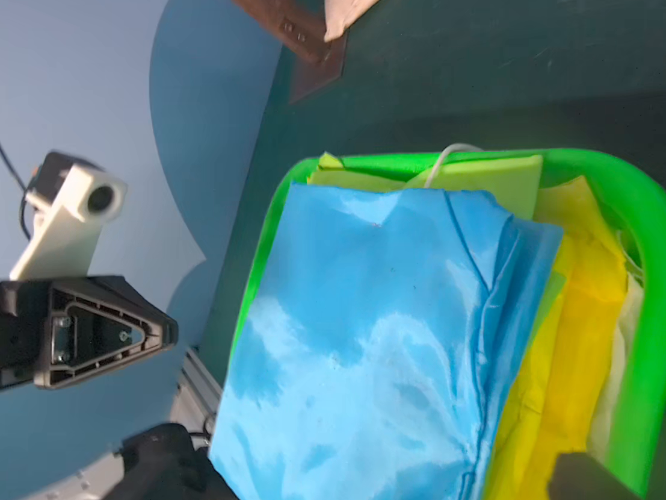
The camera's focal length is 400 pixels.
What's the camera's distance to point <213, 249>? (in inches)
Its depth is about 31.3 inches.

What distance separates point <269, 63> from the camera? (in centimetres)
81.1 centimetres, roughly.

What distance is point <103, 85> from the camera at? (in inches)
Its depth is about 26.5 inches.

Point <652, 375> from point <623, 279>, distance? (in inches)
Approximately 2.2 inches.

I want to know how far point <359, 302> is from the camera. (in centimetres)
About 24.2 centimetres from the camera.

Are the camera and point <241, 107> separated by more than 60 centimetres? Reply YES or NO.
YES.

